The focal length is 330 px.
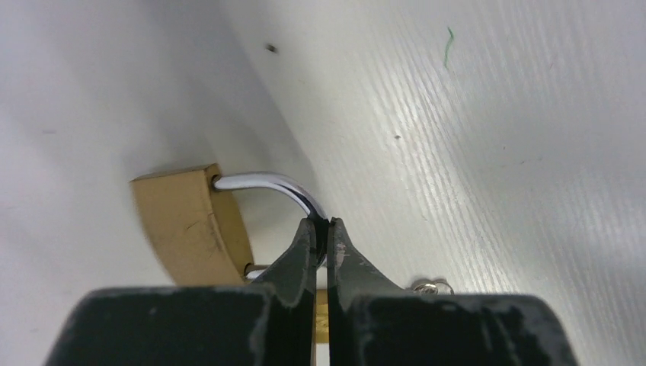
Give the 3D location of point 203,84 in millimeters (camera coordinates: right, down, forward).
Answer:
(-61, -48, 159)

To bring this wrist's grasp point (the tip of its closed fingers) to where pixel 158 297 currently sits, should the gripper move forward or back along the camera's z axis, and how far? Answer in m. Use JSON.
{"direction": "back", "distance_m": 0.116}

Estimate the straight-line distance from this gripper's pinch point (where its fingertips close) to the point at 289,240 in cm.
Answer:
4.6

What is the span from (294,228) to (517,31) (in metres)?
0.146

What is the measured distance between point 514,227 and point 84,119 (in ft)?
0.775

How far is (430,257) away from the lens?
192 millimetres

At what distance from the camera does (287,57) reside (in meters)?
0.154

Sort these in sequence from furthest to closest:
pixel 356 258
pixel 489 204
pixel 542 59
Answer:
pixel 489 204 → pixel 542 59 → pixel 356 258

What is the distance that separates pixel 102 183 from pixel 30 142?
3.9cm

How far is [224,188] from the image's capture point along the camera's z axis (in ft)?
0.528

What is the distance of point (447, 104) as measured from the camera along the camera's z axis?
6.35 inches

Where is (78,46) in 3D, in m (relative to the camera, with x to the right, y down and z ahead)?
(-0.117, -0.065, 0.153)

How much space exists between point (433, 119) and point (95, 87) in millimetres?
167

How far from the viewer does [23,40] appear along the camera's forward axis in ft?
0.500

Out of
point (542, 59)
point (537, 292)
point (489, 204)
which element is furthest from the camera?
point (537, 292)

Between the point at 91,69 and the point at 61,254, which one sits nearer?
the point at 91,69

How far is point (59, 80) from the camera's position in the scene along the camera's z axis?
6.24 inches

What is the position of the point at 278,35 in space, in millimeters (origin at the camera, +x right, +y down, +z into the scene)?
(-23, -68, 151)

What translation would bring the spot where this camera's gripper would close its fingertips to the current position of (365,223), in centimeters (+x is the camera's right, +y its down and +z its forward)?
(2.3, 0.4, 3.5)

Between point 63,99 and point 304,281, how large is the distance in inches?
6.39

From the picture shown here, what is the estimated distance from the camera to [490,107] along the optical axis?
6.36 inches

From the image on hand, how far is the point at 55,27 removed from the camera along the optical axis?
150 mm

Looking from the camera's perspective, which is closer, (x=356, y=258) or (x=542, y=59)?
(x=356, y=258)

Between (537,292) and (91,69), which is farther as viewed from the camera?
(537,292)

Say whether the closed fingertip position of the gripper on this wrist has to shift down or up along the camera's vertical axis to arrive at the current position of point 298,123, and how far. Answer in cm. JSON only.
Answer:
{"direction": "up", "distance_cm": 4.9}

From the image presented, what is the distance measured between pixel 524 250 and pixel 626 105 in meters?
0.089

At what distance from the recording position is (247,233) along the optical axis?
0.185 metres
